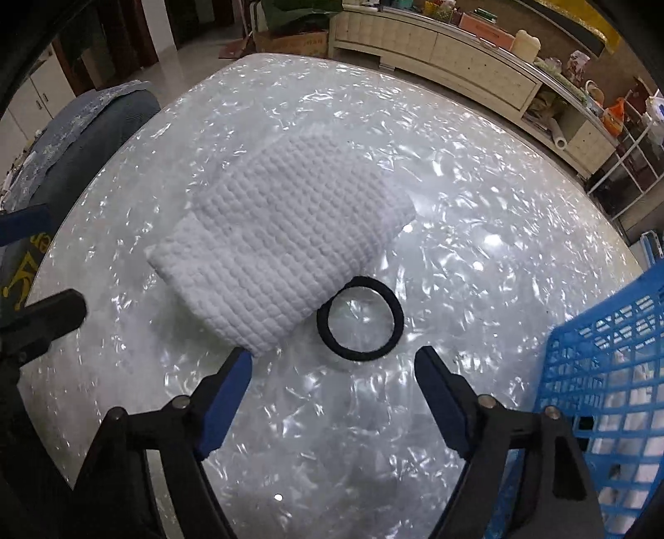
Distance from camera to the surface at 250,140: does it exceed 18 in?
no
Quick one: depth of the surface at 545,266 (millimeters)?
Looks like 162 mm.
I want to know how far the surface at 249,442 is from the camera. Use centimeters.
The depth is 11.5 cm.
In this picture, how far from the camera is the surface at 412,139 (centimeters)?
The depth is 19.7 cm.
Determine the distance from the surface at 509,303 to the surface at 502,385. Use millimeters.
Straight line: 57 mm.
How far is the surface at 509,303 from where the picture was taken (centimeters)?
It's roughly 14.9 cm from the lens.
